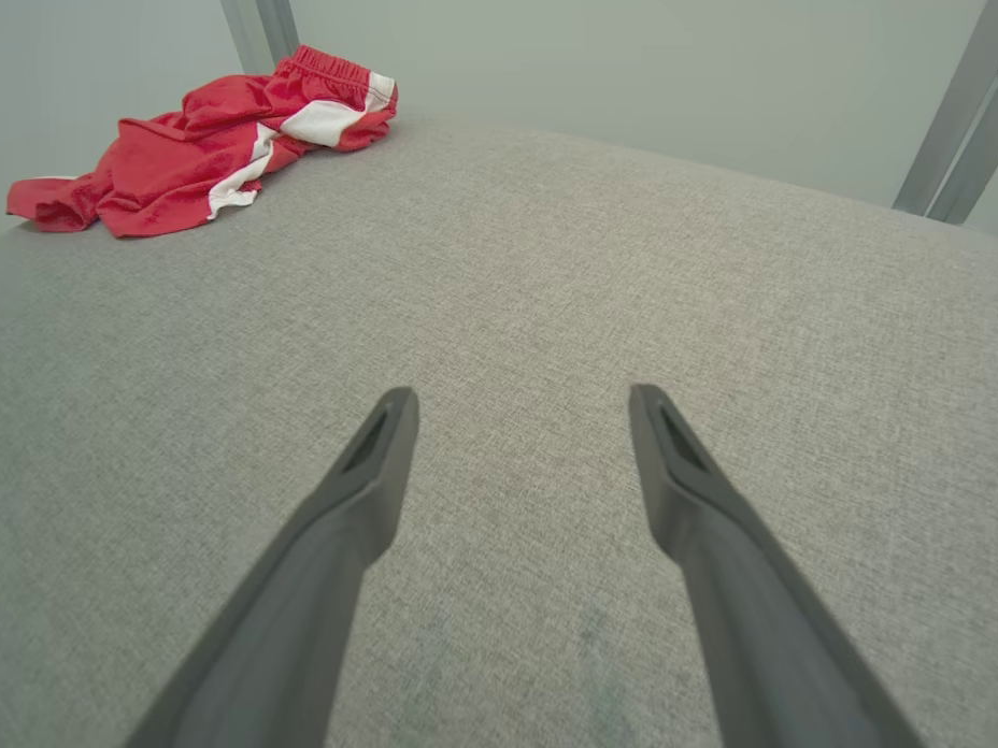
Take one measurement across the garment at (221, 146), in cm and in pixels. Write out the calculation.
Actual size ≈ 27.2 cm
Edge pixels: (34, 227), (385, 77)
Apparent size = sqrt((385 - 34)^2 + (227 - 77)^2) = 382 px
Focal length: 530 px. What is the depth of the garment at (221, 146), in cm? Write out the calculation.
Distance = focal length * actual size / apparent size = 530 * 27.2 / 382 = 37.7 cm
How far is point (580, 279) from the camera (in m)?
0.274
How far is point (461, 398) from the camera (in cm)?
22.3
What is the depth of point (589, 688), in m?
0.150
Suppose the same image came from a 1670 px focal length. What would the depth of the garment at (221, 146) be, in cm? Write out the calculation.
Distance = focal length * actual size / apparent size = 1670 * 27.2 / 382 = 118.9 cm
